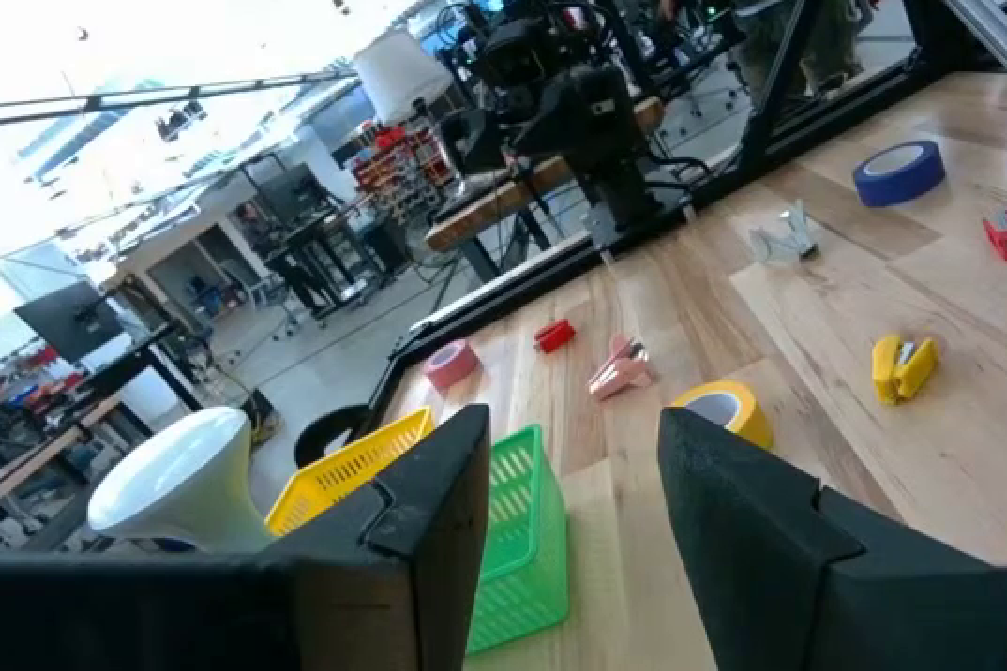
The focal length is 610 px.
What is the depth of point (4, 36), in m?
3.729
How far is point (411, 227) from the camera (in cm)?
459.5
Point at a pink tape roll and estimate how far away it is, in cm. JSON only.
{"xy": [452, 362], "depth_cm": 69.5}
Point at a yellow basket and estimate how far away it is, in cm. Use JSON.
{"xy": [344, 471], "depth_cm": 54.0}
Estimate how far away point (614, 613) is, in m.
0.310
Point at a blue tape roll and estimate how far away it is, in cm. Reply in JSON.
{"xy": [897, 175], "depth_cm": 48.8}
